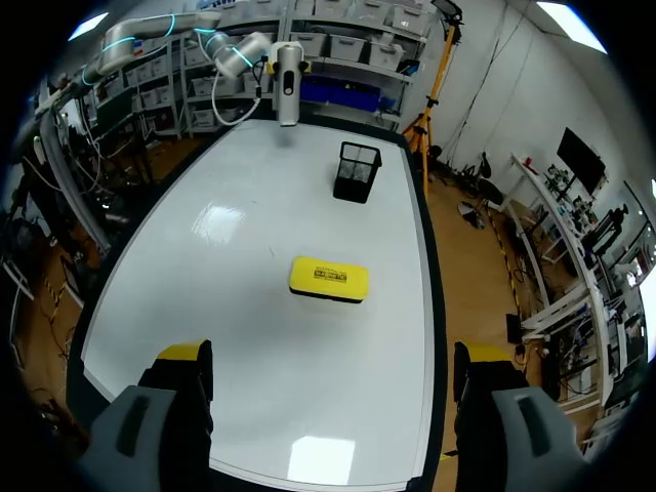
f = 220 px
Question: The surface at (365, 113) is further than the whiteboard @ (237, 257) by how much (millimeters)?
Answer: Depth difference is 1574 millimeters.

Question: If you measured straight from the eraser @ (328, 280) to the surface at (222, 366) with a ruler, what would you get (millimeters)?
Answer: Close to 188 millimeters.

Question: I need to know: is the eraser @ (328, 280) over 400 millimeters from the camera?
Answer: no

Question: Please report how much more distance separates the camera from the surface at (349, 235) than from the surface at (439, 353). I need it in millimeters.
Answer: It's 108 millimeters deeper.

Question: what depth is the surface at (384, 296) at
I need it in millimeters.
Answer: Depth: 322 millimeters.

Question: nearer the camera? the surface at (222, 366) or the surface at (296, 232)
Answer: Pretty sure it's the surface at (222, 366).

